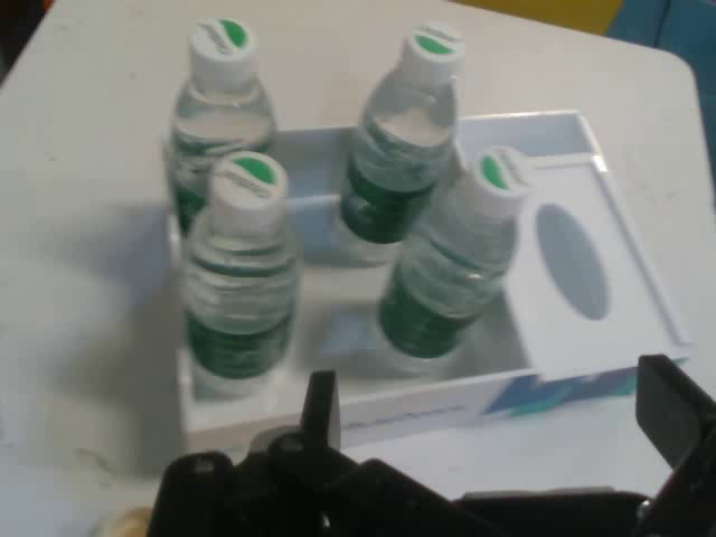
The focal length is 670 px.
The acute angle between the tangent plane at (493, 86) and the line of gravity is 90 deg.
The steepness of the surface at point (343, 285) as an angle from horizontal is 0 deg.
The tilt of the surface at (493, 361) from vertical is 0 deg.
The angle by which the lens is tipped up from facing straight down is 33 deg.
